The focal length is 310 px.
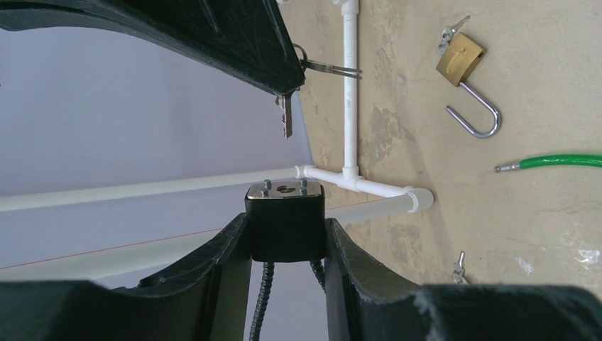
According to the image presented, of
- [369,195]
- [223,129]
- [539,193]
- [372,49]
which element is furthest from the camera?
[223,129]

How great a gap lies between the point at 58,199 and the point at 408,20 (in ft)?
2.29

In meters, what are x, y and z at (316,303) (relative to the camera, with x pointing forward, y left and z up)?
(0.763, -0.026, -0.327)

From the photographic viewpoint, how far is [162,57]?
2.368 ft

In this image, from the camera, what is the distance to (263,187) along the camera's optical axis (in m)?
0.14

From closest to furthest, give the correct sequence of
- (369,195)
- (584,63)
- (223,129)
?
1. (584,63)
2. (369,195)
3. (223,129)

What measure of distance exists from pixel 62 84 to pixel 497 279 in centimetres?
85.3

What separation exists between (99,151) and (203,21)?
64.1 cm

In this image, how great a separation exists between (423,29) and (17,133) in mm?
745

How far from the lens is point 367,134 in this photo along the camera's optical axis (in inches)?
24.13

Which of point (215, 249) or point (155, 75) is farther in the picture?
point (155, 75)

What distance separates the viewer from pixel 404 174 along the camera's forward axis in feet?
1.77

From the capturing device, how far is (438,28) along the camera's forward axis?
0.45 m

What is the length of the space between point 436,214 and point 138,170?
1.940 feet

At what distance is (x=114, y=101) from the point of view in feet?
2.15

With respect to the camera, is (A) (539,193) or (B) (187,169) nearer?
(A) (539,193)

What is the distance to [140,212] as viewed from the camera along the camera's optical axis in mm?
630

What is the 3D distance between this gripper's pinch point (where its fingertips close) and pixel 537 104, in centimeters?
35.6

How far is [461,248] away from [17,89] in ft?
2.77

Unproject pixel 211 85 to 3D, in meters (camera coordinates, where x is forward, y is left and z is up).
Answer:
(0.761, 0.235, 0.219)

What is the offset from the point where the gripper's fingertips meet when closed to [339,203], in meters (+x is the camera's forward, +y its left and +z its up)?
(0.581, -0.089, -0.048)

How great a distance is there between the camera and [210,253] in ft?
0.31

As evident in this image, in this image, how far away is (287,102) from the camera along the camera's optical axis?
12.9 cm

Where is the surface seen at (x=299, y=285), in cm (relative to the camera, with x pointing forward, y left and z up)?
(75.3, 1.6, -27.9)

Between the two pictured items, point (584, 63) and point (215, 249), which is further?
point (584, 63)

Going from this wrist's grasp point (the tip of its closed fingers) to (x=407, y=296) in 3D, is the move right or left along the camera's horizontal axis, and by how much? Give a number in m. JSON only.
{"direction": "right", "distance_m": 0.021}

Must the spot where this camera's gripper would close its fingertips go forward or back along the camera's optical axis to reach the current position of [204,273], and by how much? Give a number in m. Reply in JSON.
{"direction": "back", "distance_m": 0.070}
